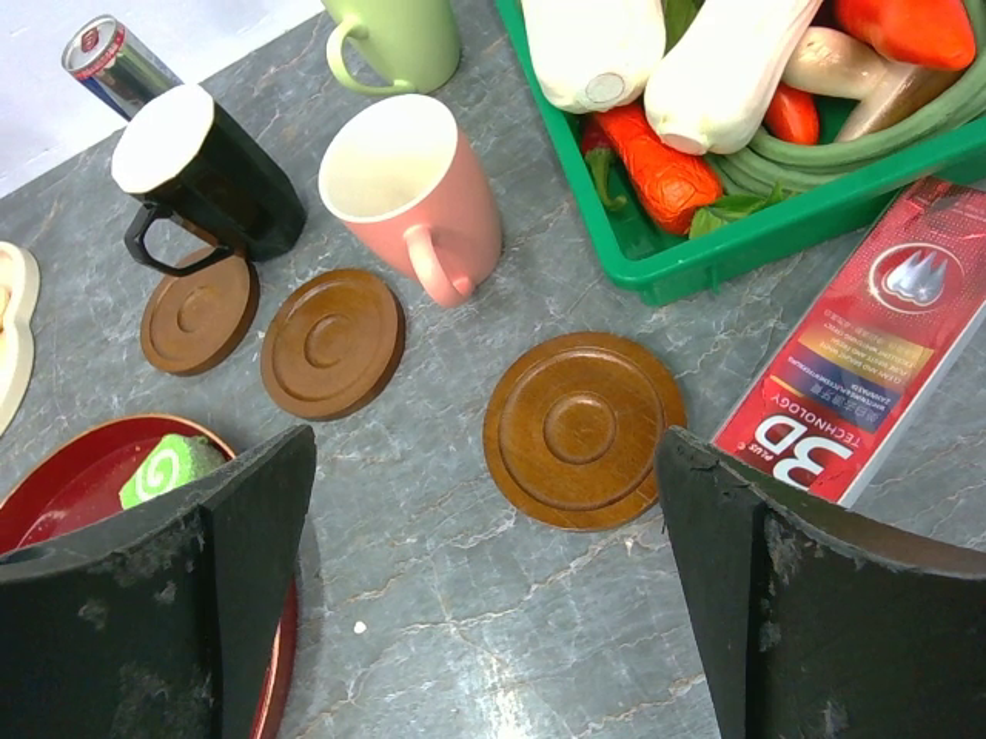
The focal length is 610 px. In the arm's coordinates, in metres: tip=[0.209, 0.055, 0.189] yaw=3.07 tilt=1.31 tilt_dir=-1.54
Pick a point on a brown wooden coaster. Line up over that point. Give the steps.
Brown wooden coaster: at (580, 411)
Where the gripper would land: (618, 538)
Gap right in the picture ≈ -0.014 m
Gap up in the picture ≈ 0.066 m
Picture right, in the arm's axes = (cos(yaw), sin(yaw)) = (cos(3.07), sin(3.07)) = (-0.997, 0.072)
Picture up, in the arm's axes = (-sin(yaw), cos(yaw)) = (-0.072, -0.997)
Move = gap right × picture right + gap up × picture up = -0.014 × (-0.997, 0.072) + 0.066 × (-0.072, -0.997) = (0.009, -0.067) m
New position = tip + move = (0.209, 0.055) + (0.009, -0.067) = (0.218, -0.012) m
Length of the move = √(0.009² + (-0.067)²) = 0.068 m
Lined up already (within 0.02 m)? 0.068 ≥ 0.02, so no
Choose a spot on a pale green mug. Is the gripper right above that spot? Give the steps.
Pale green mug: at (405, 39)
Where the gripper would land: (618, 538)
Gap right in the picture ≈ -0.106 m
Gap up in the picture ≈ 0.341 m
Picture right, in the arm's axes = (cos(yaw), sin(yaw)) = (cos(3.07), sin(3.07)) = (-0.997, 0.072)
Picture up, in the arm's axes = (-sin(yaw), cos(yaw)) = (-0.072, -0.997)
Move = gap right × picture right + gap up × picture up = -0.106 × (-0.997, 0.072) + 0.341 × (-0.072, -0.997) = (0.081, -0.348) m
New position = tip + move = (0.209, 0.055) + (0.081, -0.348) = (0.290, -0.293) m
Length of the move = √(0.081² + (-0.348)²) = 0.357 m
Lined up (within 0.02 m)? 0.357 ≥ 0.02, so no
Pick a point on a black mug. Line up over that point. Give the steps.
Black mug: at (187, 160)
Where the gripper would land: (618, 538)
Gap right in the picture ≈ -0.221 m
Gap up in the picture ≈ 0.223 m
Picture right, in the arm's axes = (cos(yaw), sin(yaw)) = (cos(3.07), sin(3.07)) = (-0.997, 0.072)
Picture up, in the arm's axes = (-sin(yaw), cos(yaw)) = (-0.072, -0.997)
Move = gap right × picture right + gap up × picture up = -0.221 × (-0.997, 0.072) + 0.223 × (-0.072, -0.997) = (0.204, -0.238) m
New position = tip + move = (0.209, 0.055) + (0.204, -0.238) = (0.413, -0.183) m
Length of the move = √(0.204² + (-0.238)²) = 0.313 m
Lined up already (within 0.02 m)? 0.313 ≥ 0.02, so no
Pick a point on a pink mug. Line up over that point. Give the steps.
Pink mug: at (402, 177)
Where the gripper would land: (618, 538)
Gap right in the picture ≈ -0.095 m
Gap up in the picture ≈ 0.203 m
Picture right, in the arm's axes = (cos(yaw), sin(yaw)) = (cos(3.07), sin(3.07)) = (-0.997, 0.072)
Picture up, in the arm's axes = (-sin(yaw), cos(yaw)) = (-0.072, -0.997)
Move = gap right × picture right + gap up × picture up = -0.095 × (-0.997, 0.072) + 0.203 × (-0.072, -0.997) = (0.080, -0.209) m
New position = tip + move = (0.209, 0.055) + (0.080, -0.209) = (0.289, -0.154) m
Length of the move = √(0.080² + (-0.209)²) = 0.224 m
Lined up already (within 0.02 m)? 0.224 ≥ 0.02, so no
